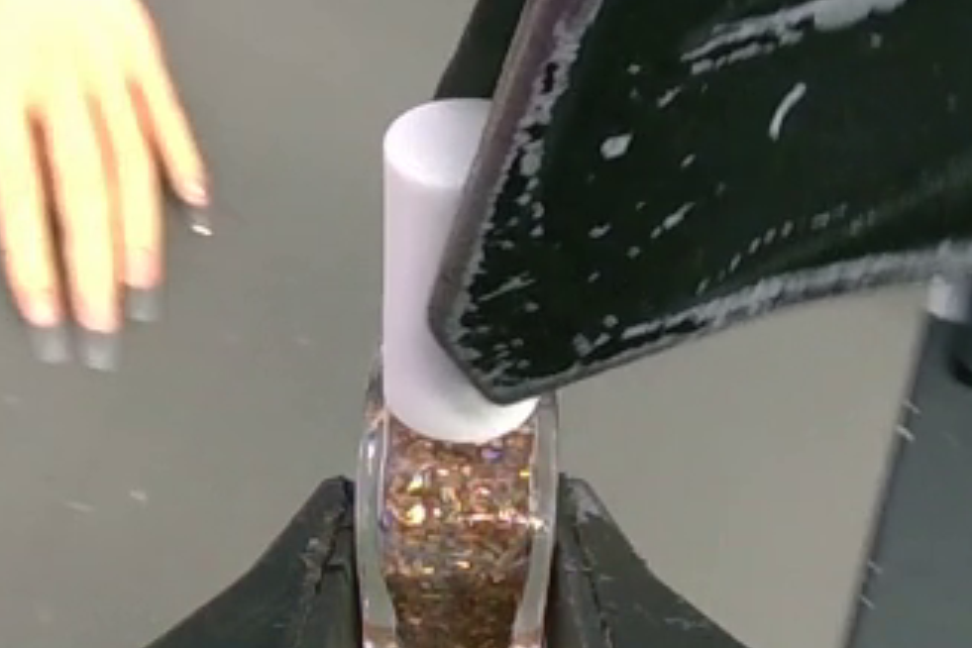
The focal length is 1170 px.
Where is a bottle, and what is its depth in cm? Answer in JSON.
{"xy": [456, 474], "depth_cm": 11.6}
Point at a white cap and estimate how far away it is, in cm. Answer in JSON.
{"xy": [429, 147], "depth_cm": 10.1}
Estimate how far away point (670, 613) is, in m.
0.099
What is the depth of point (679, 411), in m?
0.386
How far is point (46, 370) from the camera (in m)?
0.367
